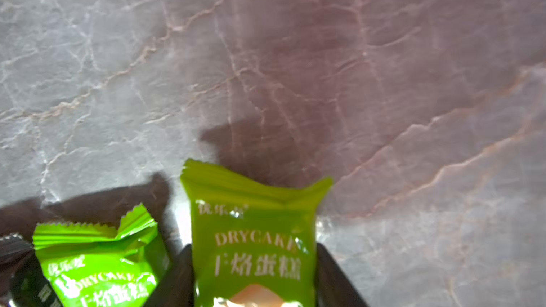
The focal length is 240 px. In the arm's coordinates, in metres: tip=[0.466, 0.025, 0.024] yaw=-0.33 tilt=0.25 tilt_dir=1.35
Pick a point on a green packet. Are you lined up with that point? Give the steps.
Green packet: at (253, 221)
Where the gripper would land: (251, 260)
Error right in the image ~ 0.000 m
Error up in the image ~ 0.023 m
Image right, in the arm's axes = (cos(yaw), sin(yaw)) = (cos(-0.33), sin(-0.33)) = (0.946, -0.324)
Image up, in the arm's axes = (-sin(yaw), cos(yaw)) = (0.324, 0.946)
Move = error right * image right + error up * image up = 0.000 * (0.946, -0.324) + 0.023 * (0.324, 0.946) = (0.007, 0.022) m
Goal = tip + move = (0.466, 0.025) + (0.007, 0.022) = (0.473, 0.047) m
Distance to move = sqrt(0.007**2 + 0.022**2) = 0.023 m
Lined up (within 0.02 m)? 0.023 >= 0.02, so no
